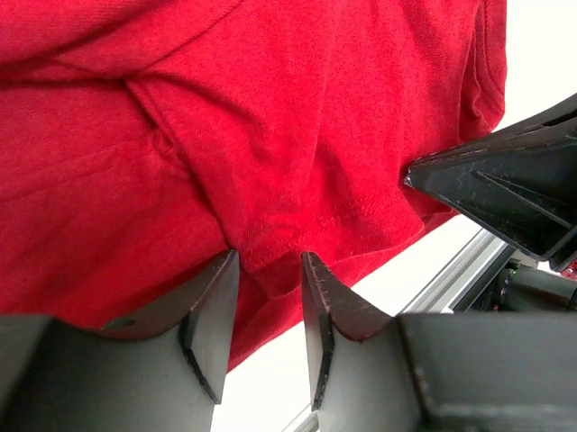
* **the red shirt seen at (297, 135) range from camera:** 14.4 cm
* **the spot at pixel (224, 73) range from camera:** 12.3 cm
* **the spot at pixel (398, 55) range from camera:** 17.9 cm
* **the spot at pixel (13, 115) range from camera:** 9.6 cm
